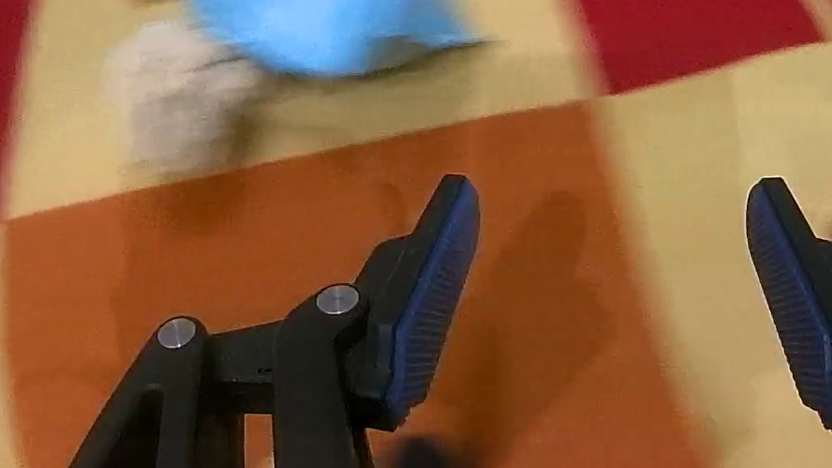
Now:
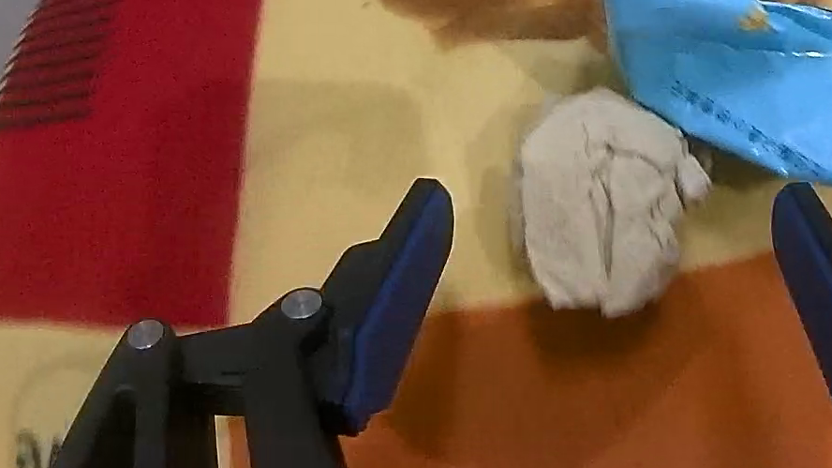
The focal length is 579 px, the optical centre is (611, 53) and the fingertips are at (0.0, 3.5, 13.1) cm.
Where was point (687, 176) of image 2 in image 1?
[215, 76]
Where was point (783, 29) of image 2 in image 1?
out of view
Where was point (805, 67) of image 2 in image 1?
out of view
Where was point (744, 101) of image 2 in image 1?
[246, 13]
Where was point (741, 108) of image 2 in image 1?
[242, 18]
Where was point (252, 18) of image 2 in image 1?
[25, 16]
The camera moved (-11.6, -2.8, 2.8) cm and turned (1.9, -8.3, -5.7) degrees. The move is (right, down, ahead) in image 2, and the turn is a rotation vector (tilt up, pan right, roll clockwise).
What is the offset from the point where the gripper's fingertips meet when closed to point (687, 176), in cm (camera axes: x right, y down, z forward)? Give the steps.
In image 1: (215, 76)
Lens distortion: too large to triangulate
Depth by eye ≈ 13.7 cm
Right of the camera = (x − centre x) × depth / focal length = (687 − 611) × 13.7 / 579 = 1.8 cm
Down from the camera = (y − centre y) × depth / focal length = (176 − 53) × 13.7 / 579 = 2.9 cm
Offset = (right, down, depth) − fingertips = (1.8, 2.9, 13.7) − (0.0, 3.5, 13.1) = (1.8, -0.6, 0.6) cm
If I closed now, would that point be between the fingertips? maybe
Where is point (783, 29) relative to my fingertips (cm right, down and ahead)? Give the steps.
In image 1: out of view, so can't triangulate
Depth by eye ≈ 13.8 cm
Right of the camera = (x − centre x) × depth / focal length = (783 − 611) × 13.8 / 579 = 4.1 cm
Down from the camera = (y − centre y) × depth / focal length = (29 − 53) × 13.8 / 579 = -0.6 cm
Offset = (right, down, depth) − fingertips = (4.1, -0.6, 13.8) − (0.0, 3.5, 13.1) = (4.1, -4.1, 0.7) cm
If I closed now, would that point be between the fingertips? no
